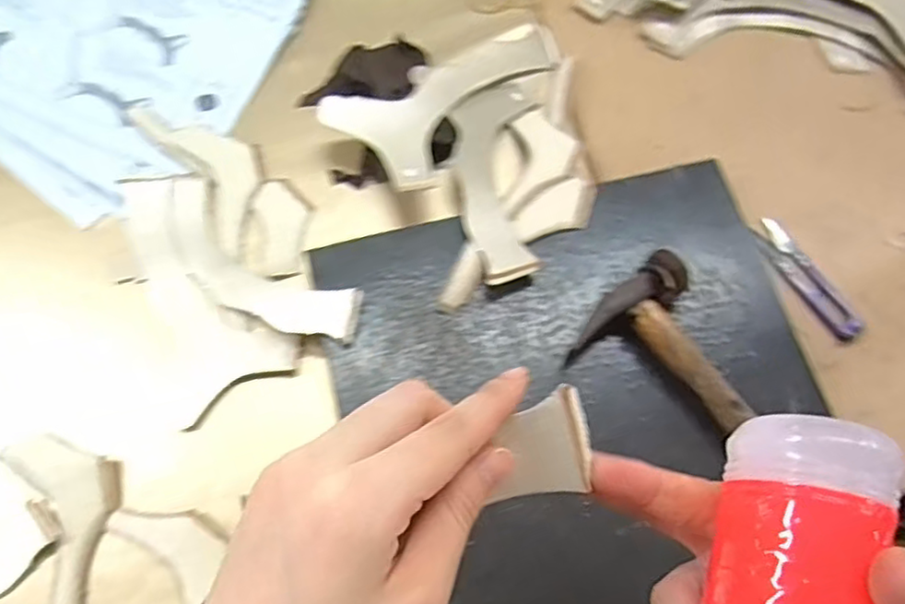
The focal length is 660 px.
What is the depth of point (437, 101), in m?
0.480
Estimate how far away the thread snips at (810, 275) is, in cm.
45.9
